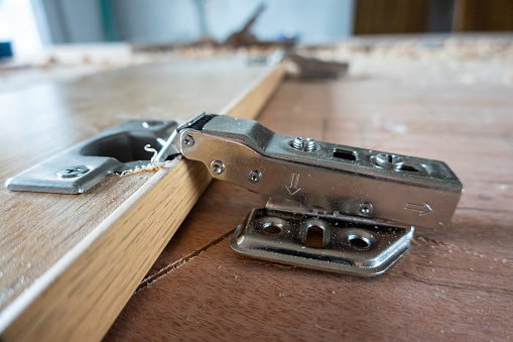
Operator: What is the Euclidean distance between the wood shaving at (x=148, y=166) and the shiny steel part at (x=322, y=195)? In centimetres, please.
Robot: 4.0cm
